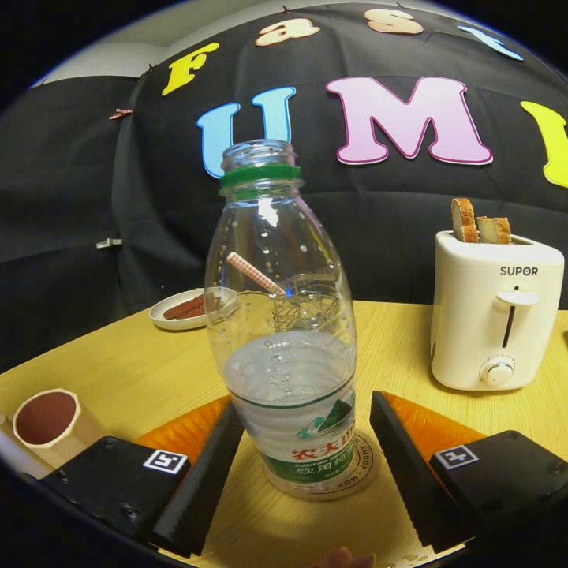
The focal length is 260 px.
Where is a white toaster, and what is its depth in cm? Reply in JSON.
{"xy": [495, 278], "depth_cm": 14.9}
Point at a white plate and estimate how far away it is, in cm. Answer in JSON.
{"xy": [191, 322], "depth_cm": 45.2}
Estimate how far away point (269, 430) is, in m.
0.095
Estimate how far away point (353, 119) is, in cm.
43.2
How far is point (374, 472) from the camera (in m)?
0.133
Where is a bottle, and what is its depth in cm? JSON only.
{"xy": [282, 332], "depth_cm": 8.5}
